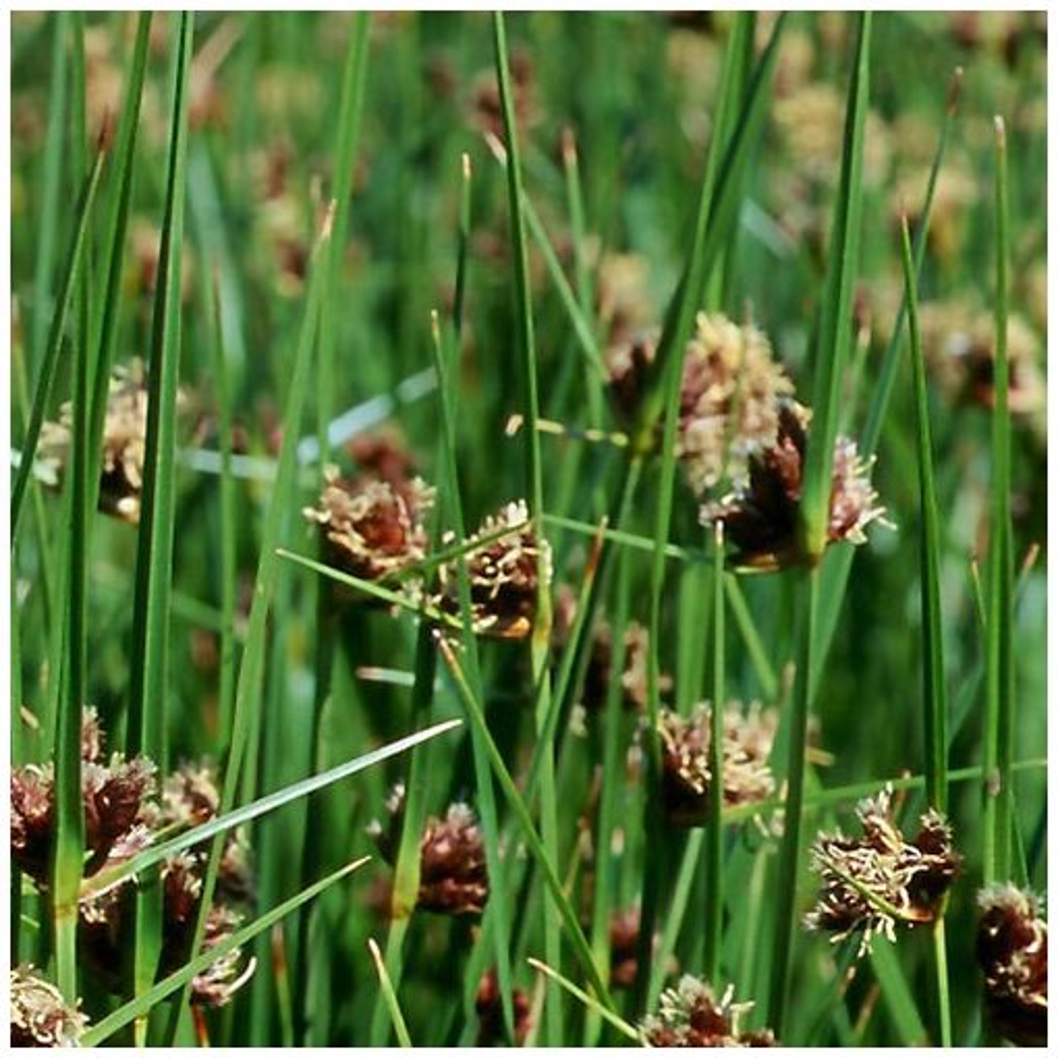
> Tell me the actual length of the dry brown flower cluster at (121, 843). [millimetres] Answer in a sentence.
The true length of the dry brown flower cluster at (121, 843), not its pixel size, is 40 mm.
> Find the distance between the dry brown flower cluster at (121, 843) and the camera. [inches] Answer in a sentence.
The dry brown flower cluster at (121, 843) lies at roughly 15.5 in from the camera.
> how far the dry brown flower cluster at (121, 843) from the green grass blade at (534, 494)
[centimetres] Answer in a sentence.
The Euclidean distance from the dry brown flower cluster at (121, 843) to the green grass blade at (534, 494) measures 7.9 cm.
